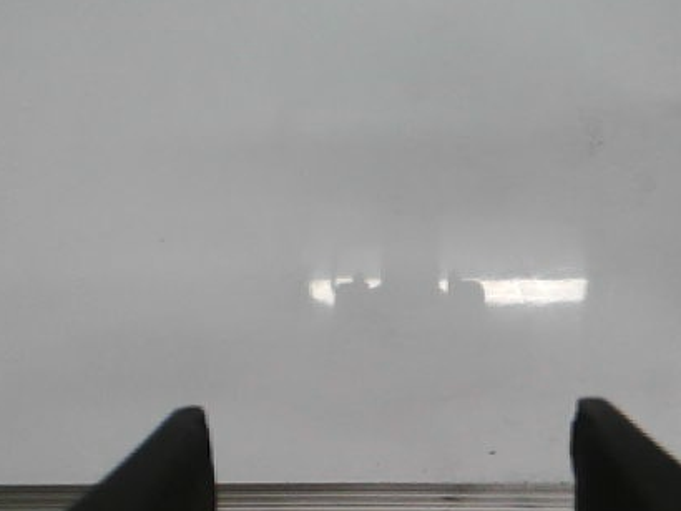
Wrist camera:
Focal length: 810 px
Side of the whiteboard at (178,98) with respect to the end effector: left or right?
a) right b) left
b) left
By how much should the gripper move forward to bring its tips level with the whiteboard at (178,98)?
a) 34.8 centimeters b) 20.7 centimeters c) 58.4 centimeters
b) 20.7 centimeters
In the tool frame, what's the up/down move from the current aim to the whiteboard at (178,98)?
Up 1.3 centimeters.
